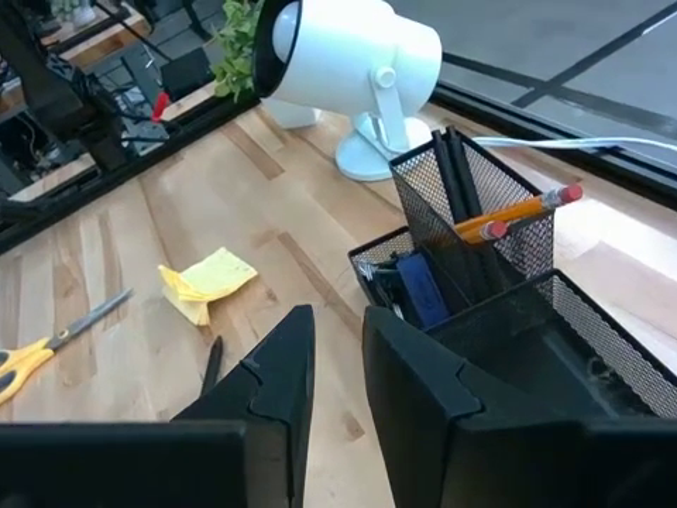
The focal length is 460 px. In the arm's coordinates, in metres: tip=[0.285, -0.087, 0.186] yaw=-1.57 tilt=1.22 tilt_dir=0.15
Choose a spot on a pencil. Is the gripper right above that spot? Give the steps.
Pencil: pixel (556, 198)
Spot straight below the gripper: below the picture
Error right in the picture ~ 0.079 m
Error up in the picture ~ 0.090 m
Picture right, in the arm's axes = (cos(yaw), sin(yaw)) = (cos(-1.57), sin(-1.57)) = (0.001, -1.000)
Picture up, in the arm's axes = (-sin(yaw), cos(yaw)) = (1.000, 0.001)
Move = error right * picture right + error up * picture up = 0.079 * (0.001, -1.000) + 0.090 * (1.000, 0.001) = (0.090, -0.079) m
Goal = tip + move = (0.285, -0.087) + (0.090, -0.079) = (0.375, -0.166) m
Distance to move = sqrt(0.090**2 + (-0.079)**2) = 0.120 m
Lined up (within 0.02 m)? 0.120 >= 0.02, so no
